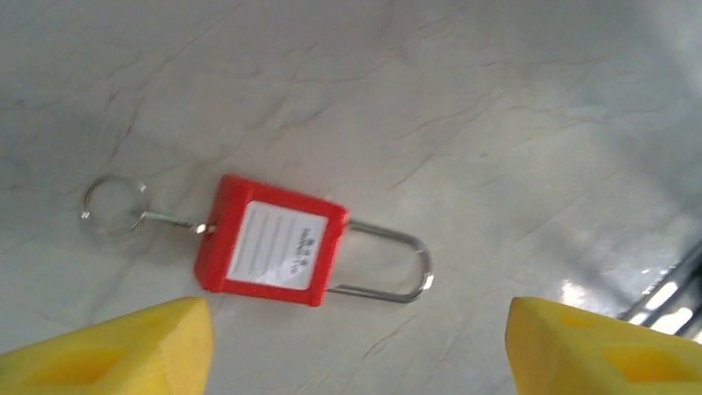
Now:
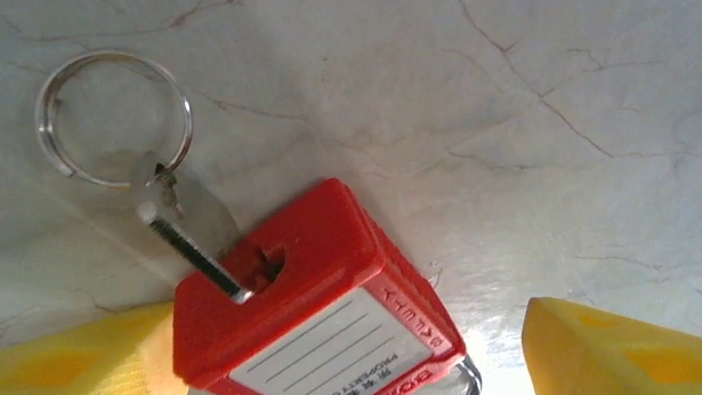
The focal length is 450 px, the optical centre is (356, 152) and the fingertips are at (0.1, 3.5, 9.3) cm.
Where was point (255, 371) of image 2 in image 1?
[240, 268]
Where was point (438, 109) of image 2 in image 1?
[248, 116]
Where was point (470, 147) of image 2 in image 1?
[280, 122]
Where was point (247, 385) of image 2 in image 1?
[241, 280]
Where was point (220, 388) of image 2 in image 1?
[229, 289]
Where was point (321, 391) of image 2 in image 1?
[284, 265]
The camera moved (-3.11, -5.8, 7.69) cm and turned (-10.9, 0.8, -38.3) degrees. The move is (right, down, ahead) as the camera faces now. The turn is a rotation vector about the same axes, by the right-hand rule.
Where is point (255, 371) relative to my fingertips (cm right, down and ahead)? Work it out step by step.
Match in image 1: (240, 268)
Lens distortion: small
Without the rotation = (240, 268) rotated by (10.9, -0.8, 38.3) degrees = (216, 89)
Parallax in y = 89 - 371 = -282 px
Pixels from centre = 89 - 152 = -63 px
Depth = (focal length * move down - pixels from centre * move ahead) / parallax = (450 * (-5.8) - (-63) * 7.69) / (-282) = (-2610 - (-484.47)) / (-282) = -2125.53 / (-282) = 7.5 cm
Right of the camera = (x - centre x) * depth / focal length = (255 - 356) * 7.5 / 450 = -1.7 cm
Down from the camera = (y - centre y) * depth / focal length = (371 - 152) * 7.5 / 450 = 3.6 cm
From the fingertips = (right, down, depth) - fingertips = (-1.7, 3.6, 7.5) - (0.1, 3.5, 9.3) = (-1.8, 0.1, -1.8) cm
Between the fingers? yes
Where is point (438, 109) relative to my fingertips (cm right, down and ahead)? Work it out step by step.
Match in image 1: (248, 116)
Lens distortion: small
Without the rotation = (248, 116) rotated by (10.9, -0.8, 38.3) degrees = (313, -32)
Parallax in y = -32 - 109 = -141 px
Pixels from centre = -32 - 152 = -184 px
Depth = (focal length * move down - pixels from centre * move ahead) / parallax = (450 * (-5.8) - (-184) * 7.69) / (-141) = (-2610 - (-1414.96)) / (-141) = -1195.04 / (-141) = 8.5 cm
Right of the camera = (x - centre x) * depth / focal length = (438 - 356) * 8.5 / 450 = 1.5 cm
Down from the camera = (y - centre y) * depth / focal length = (109 - 152) * 8.5 / 450 = -0.8 cm
From the fingertips = (right, down, depth) - fingertips = (1.5, -0.8, 8.5) - (0.1, 3.5, 9.3) = (1.4, -4.3, -0.8) cm
Between the fingers? no
